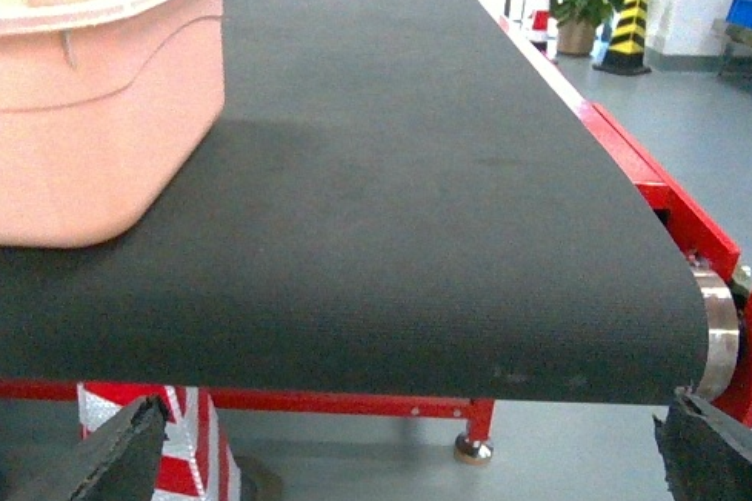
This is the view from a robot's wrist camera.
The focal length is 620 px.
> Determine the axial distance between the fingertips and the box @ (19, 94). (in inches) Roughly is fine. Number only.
9
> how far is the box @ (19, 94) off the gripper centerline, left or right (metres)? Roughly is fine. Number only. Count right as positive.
-0.18
